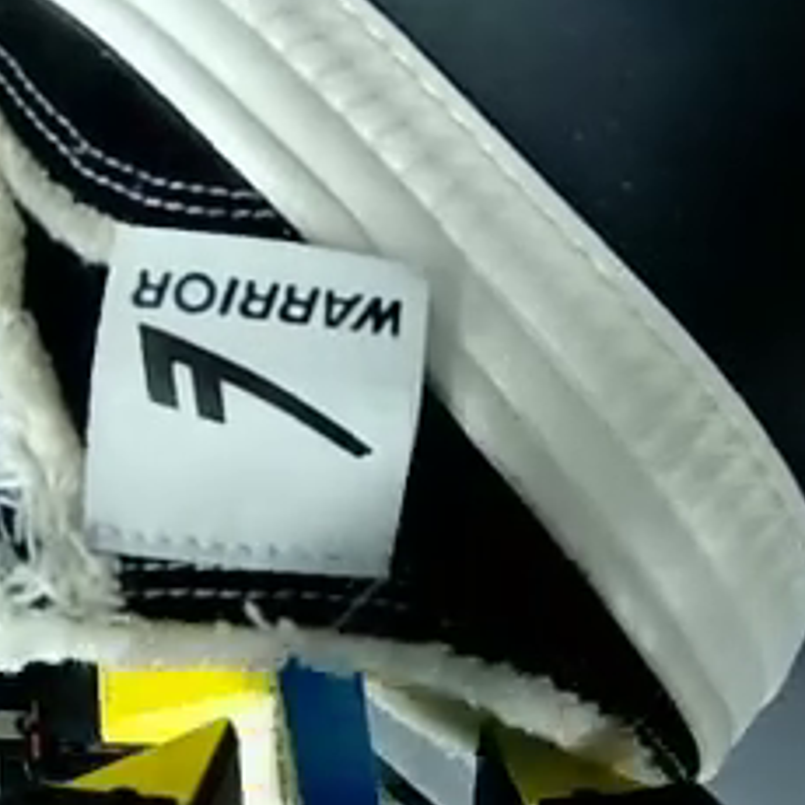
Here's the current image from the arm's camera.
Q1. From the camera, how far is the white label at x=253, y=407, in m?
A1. 0.074 metres.

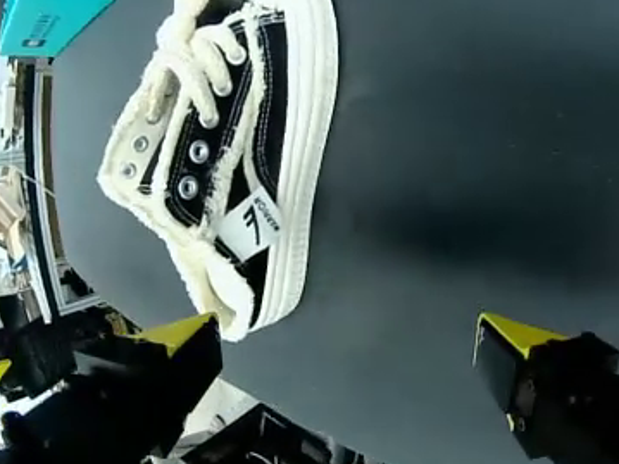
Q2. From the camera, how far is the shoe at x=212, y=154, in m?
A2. 0.175 metres.

